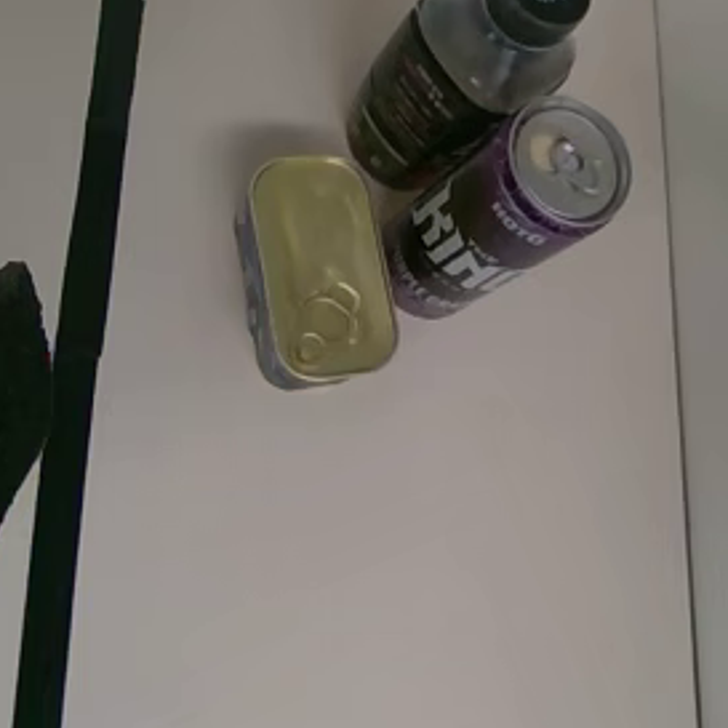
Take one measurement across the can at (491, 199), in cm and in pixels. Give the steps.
Real size ≈ 5.0 cm
Opposite edges: (463, 166), (542, 260)
Apparent size = √((542 - 463)² + (260 - 166)²) = 123 px
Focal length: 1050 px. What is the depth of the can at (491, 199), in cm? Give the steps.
Distance = focal length × real size / apparent size = 1050 × 5.0 / 123 = 42.7 cm
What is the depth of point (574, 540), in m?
0.52
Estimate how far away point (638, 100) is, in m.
0.63
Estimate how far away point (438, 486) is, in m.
0.50
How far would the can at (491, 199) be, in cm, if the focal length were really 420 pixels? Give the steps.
Distance = focal length × real size / apparent size = 420 × 5.0 / 123 = 17.1 cm
